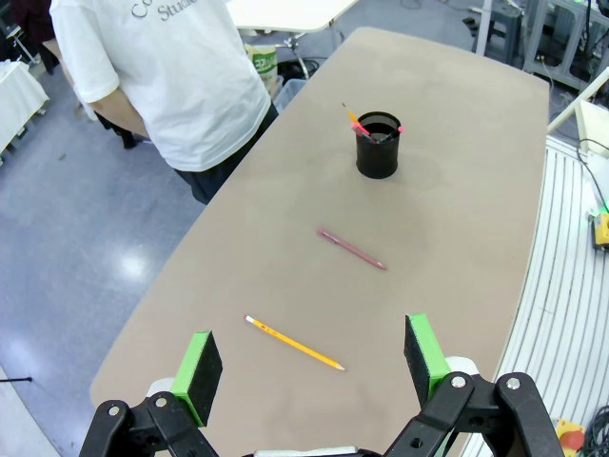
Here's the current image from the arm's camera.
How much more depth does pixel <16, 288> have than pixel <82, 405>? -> approx. 43.3cm
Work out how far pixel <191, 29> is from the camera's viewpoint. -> approx. 63.1cm
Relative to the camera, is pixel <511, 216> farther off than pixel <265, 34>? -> nope
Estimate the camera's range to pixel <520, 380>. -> approx. 8.5cm
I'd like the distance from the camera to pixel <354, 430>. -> approx. 44.8cm
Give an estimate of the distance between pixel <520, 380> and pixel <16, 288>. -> approx. 282.9cm
